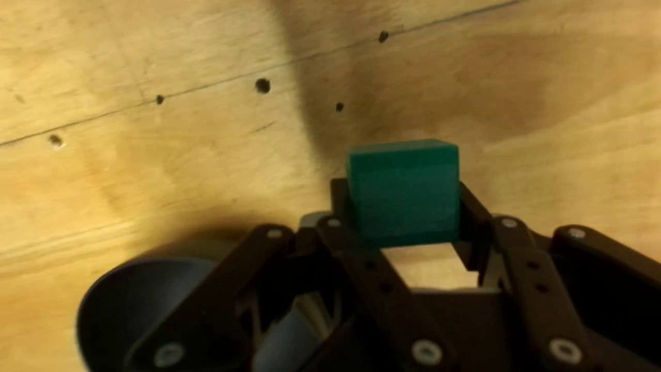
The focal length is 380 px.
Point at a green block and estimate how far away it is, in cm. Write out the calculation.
Position in the image: (405, 188)
Edge pixels: (351, 198), (460, 189)
Apparent span = √((460 − 351)² + (198 − 189)²) = 109 px
Real span ≈ 4.2 cm
Distance = focal length × real span / apparent span = 380 × 4.2 / 109 = 14.6 cm
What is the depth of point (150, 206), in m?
0.29
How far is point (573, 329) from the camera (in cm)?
7.2
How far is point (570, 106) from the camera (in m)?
0.23
